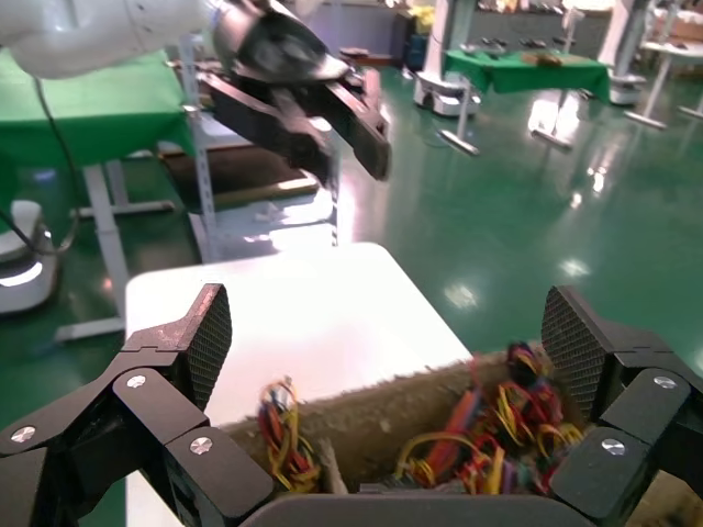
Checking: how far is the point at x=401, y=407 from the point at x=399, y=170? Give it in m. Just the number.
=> 2.553
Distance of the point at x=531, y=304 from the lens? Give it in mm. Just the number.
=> 1886
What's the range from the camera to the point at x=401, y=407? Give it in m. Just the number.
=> 0.437
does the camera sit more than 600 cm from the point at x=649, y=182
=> No
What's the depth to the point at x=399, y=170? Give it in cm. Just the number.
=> 288.4
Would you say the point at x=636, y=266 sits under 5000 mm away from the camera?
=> Yes
